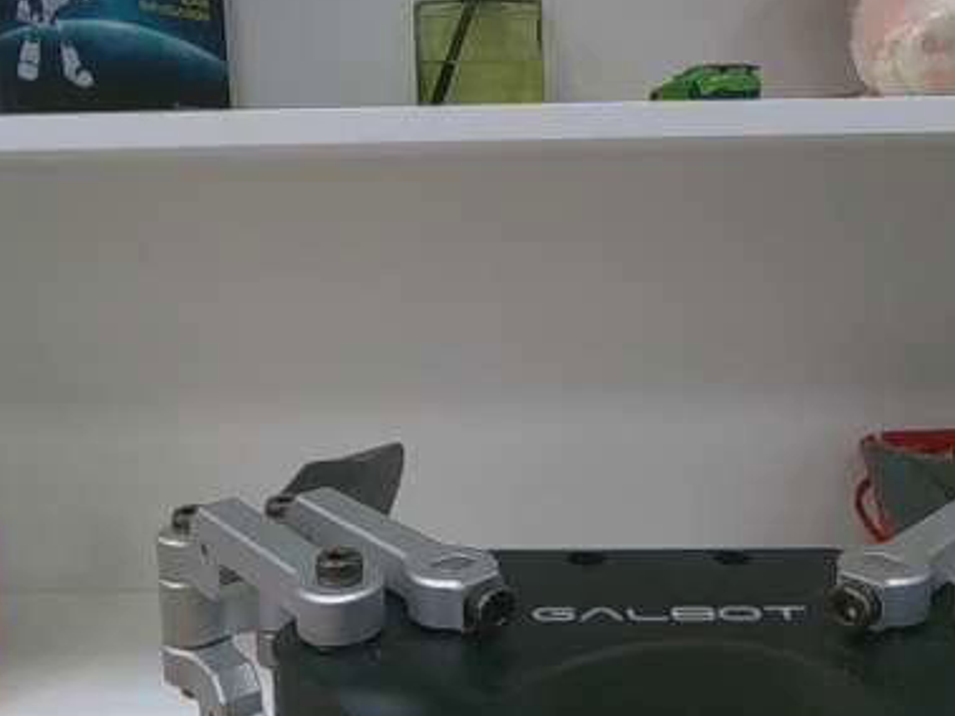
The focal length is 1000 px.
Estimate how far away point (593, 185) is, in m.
0.729
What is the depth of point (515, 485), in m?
0.743
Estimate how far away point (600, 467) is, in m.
0.742
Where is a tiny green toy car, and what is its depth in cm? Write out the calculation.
Location: (714, 81)
Edges: (669, 81), (759, 81)
Size in pixels = 759 - 669 = 90 px
True size ~ 5.0 cm
Distance from the camera = focal length * true size / size in pixels = 1000 * 5.0 / 90 = 55.6 cm
